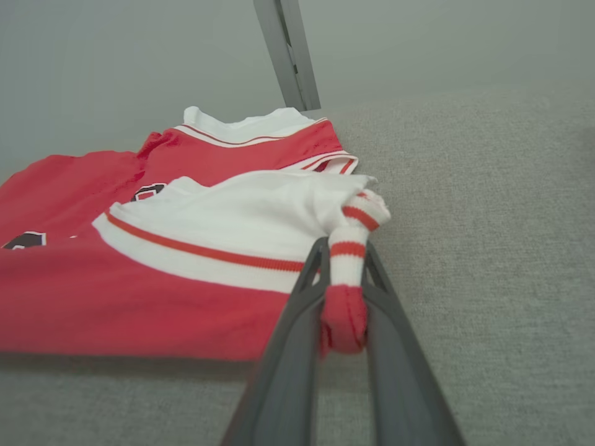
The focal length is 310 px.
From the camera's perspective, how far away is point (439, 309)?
0.140 m

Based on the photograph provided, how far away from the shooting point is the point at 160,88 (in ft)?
2.303

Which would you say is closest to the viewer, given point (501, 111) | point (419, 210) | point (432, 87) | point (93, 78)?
point (419, 210)

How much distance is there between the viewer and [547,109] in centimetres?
23.7

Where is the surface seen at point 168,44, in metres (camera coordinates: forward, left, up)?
(0.633, 0.256, 0.359)

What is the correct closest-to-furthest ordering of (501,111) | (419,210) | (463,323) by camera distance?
(463,323), (419,210), (501,111)

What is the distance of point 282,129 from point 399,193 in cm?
12.9

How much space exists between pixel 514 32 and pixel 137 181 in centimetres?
62.5

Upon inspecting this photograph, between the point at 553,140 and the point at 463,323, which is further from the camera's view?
the point at 553,140

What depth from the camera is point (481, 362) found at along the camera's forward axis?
12.0 centimetres

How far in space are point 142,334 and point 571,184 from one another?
25.3cm

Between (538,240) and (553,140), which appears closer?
(538,240)

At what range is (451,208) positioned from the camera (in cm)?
18.1

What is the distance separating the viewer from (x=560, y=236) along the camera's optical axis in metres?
0.147

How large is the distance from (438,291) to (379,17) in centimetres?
55.1

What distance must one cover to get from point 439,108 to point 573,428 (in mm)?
268

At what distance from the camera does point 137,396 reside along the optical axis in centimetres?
15.6

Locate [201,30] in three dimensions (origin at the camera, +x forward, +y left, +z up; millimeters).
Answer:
(603, 185, 371)

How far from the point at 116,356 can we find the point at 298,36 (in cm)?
59.2

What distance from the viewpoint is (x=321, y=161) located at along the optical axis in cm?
22.6

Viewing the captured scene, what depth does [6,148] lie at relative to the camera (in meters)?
0.913

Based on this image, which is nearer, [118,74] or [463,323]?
[463,323]

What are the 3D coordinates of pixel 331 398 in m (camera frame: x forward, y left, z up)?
(0.129, -0.014, -0.074)
